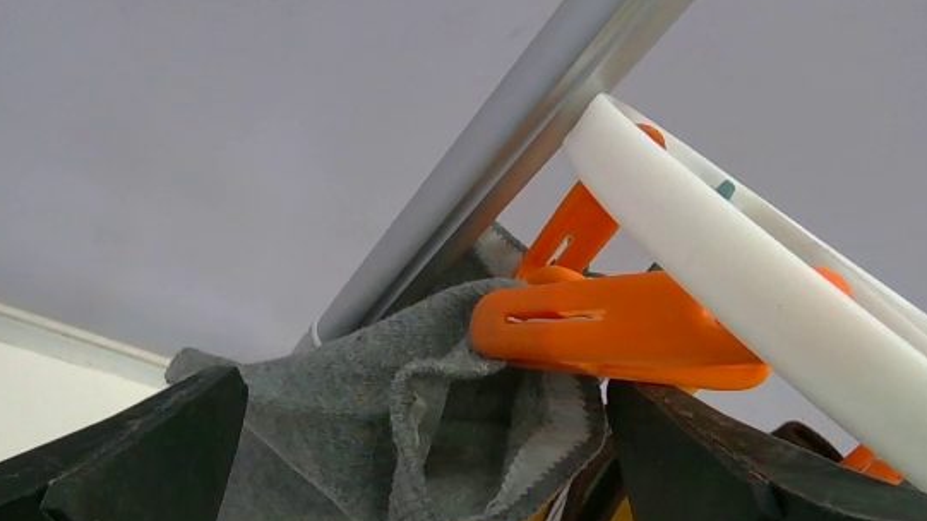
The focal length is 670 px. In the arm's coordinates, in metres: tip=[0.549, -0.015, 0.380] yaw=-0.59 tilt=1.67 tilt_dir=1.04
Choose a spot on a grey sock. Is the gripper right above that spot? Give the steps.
Grey sock: pixel (389, 441)
Spot straight below the gripper: (424, 377)
Offset right in the picture ~ 0.000 m
Offset up in the picture ~ -0.007 m
Picture right, in the arm's axes = (cos(yaw), sin(yaw)) = (cos(-0.59), sin(-0.59)) = (0.831, -0.556)
Picture up, in the arm's axes = (-sin(yaw), cos(yaw)) = (0.556, 0.831)
Move = offset right * picture right + offset up * picture up = 0.000 * (0.831, -0.556) + (-0.007) * (0.556, 0.831) = (-0.004, -0.006) m
Target = tip + move = (0.549, -0.015) + (-0.004, -0.006) = (0.545, -0.021) m
Length of the move = sqrt((-0.004)**2 + (-0.006)**2) = 0.007 m
Lined up (within 0.02 m)? 0.007 < 0.02, so yes
